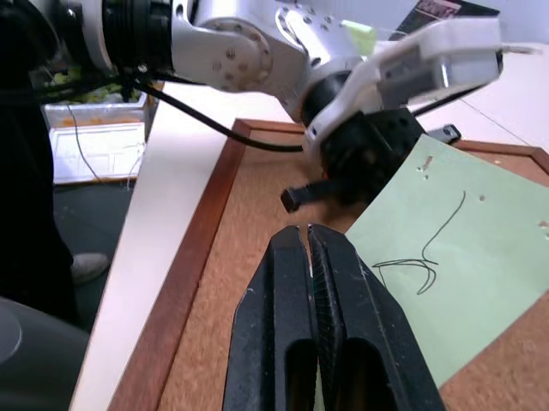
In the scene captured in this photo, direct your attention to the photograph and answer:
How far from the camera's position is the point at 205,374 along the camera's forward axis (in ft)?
0.455

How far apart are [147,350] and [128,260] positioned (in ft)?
0.234

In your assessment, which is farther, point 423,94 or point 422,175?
point 423,94

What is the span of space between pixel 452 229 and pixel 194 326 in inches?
4.58

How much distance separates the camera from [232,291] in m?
0.172

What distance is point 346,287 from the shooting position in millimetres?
67

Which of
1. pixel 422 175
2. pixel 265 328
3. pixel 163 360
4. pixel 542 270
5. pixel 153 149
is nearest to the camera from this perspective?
pixel 265 328

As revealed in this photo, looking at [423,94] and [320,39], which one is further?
[320,39]

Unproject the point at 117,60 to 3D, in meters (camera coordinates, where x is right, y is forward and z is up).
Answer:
(-0.101, 0.221, 0.096)

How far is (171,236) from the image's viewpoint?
0.710 feet

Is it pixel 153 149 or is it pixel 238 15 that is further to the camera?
pixel 153 149

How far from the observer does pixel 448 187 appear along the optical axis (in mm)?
108

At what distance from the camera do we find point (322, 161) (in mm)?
210

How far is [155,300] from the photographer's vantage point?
0.163m

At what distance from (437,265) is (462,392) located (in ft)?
0.250

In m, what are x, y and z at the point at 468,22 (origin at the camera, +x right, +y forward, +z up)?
(0.086, 0.143, 0.079)

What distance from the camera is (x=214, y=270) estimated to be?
7.19 inches

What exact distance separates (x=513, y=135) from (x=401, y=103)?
0.886 ft

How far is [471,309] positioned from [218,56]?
0.193 metres

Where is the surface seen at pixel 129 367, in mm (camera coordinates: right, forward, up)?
(-58, 137, -67)

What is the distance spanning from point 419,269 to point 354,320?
0.052 m

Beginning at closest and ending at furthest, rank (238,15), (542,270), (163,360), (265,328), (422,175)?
(265,328)
(542,270)
(422,175)
(163,360)
(238,15)

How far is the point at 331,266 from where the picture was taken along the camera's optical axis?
7.3 centimetres
